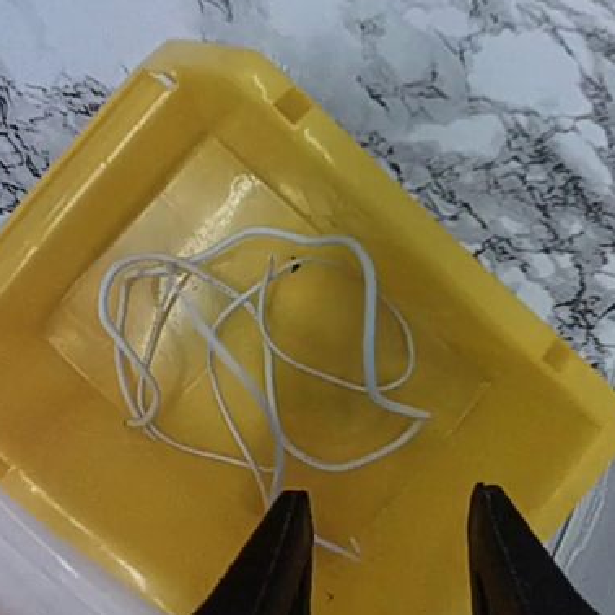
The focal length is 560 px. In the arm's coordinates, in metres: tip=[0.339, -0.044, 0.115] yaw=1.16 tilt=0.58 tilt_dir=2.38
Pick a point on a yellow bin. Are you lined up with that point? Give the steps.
Yellow bin: at (207, 148)
Going straight down, the gripper lands at: (326, 398)
Offset right in the picture ≈ -0.042 m
Offset up in the picture ≈ 0.090 m
Picture right, in the arm's axes = (cos(yaw), sin(yaw)) = (cos(1.16), sin(1.16)) = (0.399, 0.917)
Picture up, in the arm's axes = (-sin(yaw), cos(yaw)) = (-0.917, 0.399)
Move = offset right × picture right + offset up × picture up = -0.042 × (0.399, 0.917) + 0.090 × (-0.917, 0.399) = (-0.099, -0.003) m
Goal = tip + move = (0.339, -0.044) + (-0.099, -0.003) = (0.240, -0.047) m
Distance to move = √((-0.099)² + (-0.003)²) = 0.099 m
Lined up (within 0.02 m)? 0.099 ≥ 0.02, so no
